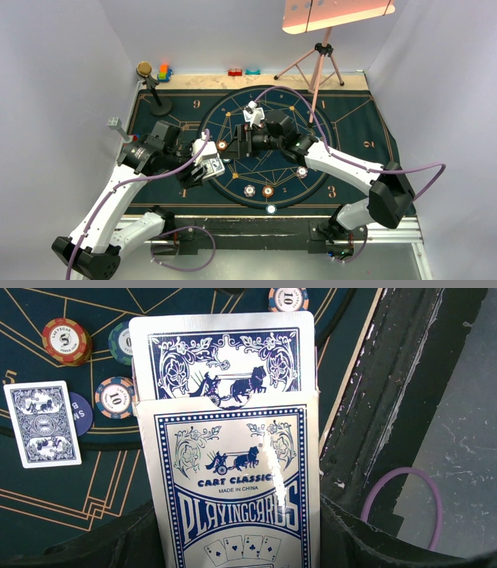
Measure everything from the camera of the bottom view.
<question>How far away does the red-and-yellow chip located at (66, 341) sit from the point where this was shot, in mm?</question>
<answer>roughly 266 millimetres</answer>
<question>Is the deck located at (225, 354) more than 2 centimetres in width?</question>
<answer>yes</answer>
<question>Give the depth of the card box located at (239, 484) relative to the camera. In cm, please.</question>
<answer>roughly 10.4 centimetres</answer>
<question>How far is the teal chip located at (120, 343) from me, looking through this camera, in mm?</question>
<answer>roughly 276 millimetres</answer>
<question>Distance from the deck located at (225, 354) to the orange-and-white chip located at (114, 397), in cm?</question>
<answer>roughly 22.4 centimetres</answer>
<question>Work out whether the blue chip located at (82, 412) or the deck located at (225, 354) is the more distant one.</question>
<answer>the blue chip</answer>
